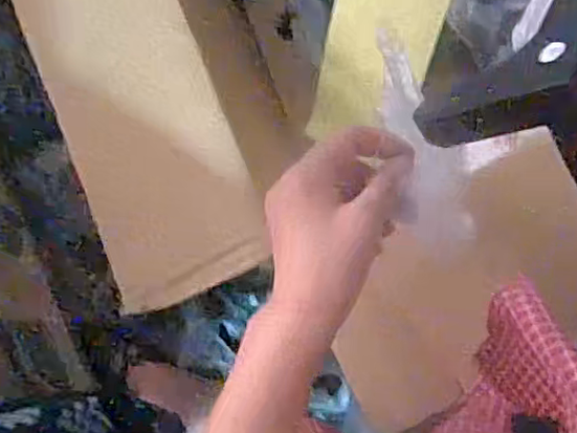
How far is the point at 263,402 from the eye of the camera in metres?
0.380

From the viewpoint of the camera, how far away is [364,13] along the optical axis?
799 mm

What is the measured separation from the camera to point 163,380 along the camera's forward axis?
0.721 meters

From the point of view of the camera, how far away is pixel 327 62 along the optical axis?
0.841 meters

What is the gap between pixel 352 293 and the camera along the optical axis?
39.8cm

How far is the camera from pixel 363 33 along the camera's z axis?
81.1 cm

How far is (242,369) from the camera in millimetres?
380

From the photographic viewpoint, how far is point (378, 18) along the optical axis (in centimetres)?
79.5
